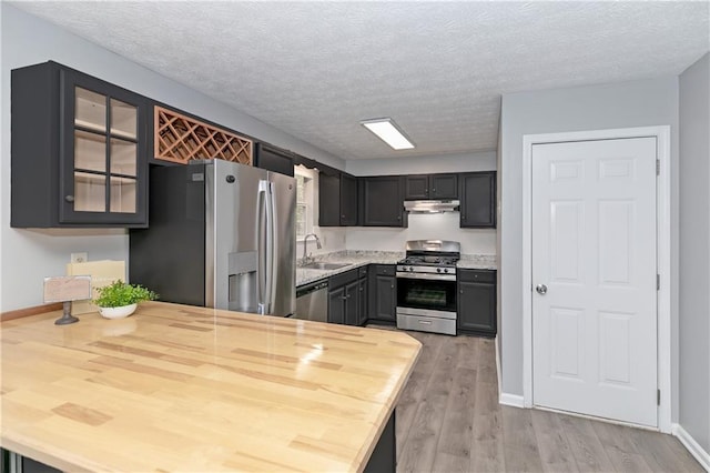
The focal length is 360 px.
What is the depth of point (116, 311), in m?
1.85
